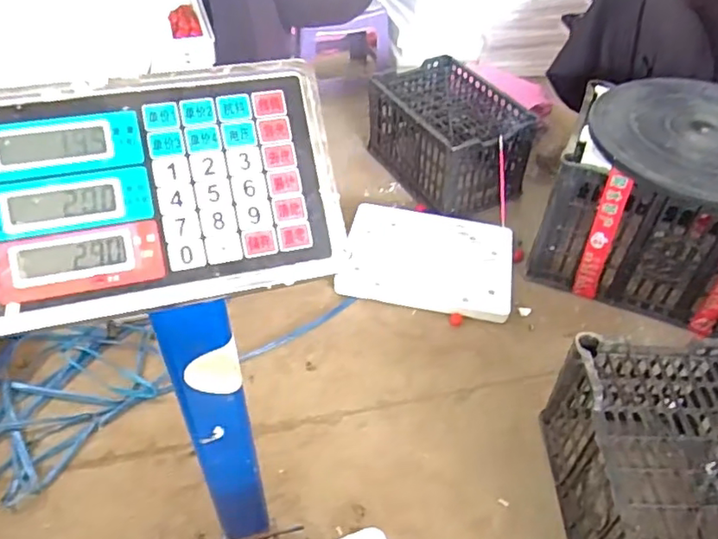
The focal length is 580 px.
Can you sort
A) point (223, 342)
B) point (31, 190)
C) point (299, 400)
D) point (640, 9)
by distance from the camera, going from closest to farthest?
1. point (31, 190)
2. point (223, 342)
3. point (299, 400)
4. point (640, 9)

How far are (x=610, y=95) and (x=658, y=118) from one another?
0.329ft

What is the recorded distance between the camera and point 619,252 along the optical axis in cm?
108.0

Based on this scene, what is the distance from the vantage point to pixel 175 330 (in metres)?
0.471

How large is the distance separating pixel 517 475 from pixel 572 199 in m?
0.480

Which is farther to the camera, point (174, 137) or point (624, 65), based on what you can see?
point (624, 65)

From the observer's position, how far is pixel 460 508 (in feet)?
2.877

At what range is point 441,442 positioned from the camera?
95.8 cm

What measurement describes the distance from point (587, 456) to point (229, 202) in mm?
650

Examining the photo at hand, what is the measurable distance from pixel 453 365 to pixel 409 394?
0.105 m

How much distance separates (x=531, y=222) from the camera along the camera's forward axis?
1340 mm

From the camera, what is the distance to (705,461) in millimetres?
728

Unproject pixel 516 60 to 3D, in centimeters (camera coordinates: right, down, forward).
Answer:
(47.1, -62.6, 173.5)

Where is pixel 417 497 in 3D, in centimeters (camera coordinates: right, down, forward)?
(9.0, 34.7, 88.9)

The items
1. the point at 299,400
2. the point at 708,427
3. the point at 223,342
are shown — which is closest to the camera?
the point at 223,342

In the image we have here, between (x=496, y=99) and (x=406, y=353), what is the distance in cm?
64.1

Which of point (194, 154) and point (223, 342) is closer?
point (194, 154)

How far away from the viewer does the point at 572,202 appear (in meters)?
1.036

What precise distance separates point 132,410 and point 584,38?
3.793 ft

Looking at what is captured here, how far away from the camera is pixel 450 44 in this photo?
1644 millimetres

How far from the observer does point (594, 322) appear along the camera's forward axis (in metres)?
1.131

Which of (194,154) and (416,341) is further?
(416,341)

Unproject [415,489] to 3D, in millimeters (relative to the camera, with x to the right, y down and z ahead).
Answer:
(87, 339, 899)
